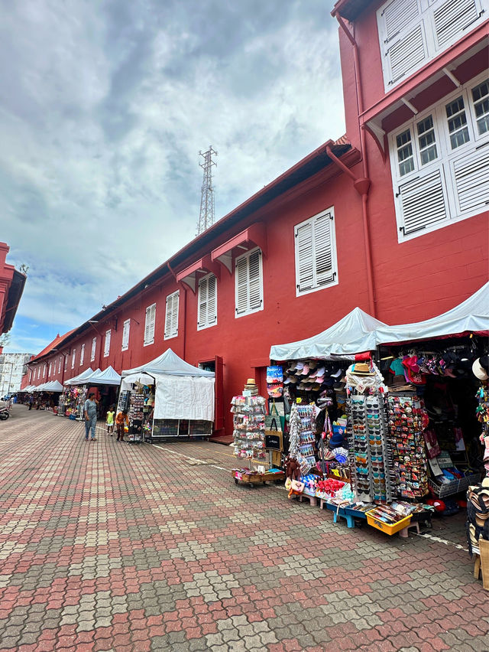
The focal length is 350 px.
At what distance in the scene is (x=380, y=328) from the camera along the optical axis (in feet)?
17.3

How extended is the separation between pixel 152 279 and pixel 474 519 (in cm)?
1601

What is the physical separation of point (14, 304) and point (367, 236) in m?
26.7

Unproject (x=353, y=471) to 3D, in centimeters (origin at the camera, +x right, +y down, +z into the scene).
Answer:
(144, 192, 461)

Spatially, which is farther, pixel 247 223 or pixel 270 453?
pixel 247 223

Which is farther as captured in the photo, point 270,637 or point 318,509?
point 318,509

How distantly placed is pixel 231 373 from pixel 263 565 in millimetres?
8215

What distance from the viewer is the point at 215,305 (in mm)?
12789

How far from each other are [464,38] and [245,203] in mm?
5928

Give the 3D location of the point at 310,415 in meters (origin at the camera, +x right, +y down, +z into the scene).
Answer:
(1.11, 1.51, 5.86)

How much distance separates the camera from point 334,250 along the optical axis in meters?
8.30

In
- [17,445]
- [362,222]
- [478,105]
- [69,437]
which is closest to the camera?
[478,105]

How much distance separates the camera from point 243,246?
10930 mm

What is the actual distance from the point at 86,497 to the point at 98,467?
229 centimetres

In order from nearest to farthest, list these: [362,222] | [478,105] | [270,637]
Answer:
1. [270,637]
2. [478,105]
3. [362,222]

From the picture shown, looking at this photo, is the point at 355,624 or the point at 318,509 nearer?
the point at 355,624

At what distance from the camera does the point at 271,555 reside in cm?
361

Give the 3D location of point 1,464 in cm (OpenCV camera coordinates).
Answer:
(-529, 301, 755)

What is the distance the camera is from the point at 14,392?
175 feet

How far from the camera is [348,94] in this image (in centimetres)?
849

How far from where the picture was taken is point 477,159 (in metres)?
5.91

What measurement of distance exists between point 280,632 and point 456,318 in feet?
12.2

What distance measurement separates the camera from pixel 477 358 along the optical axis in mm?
4176
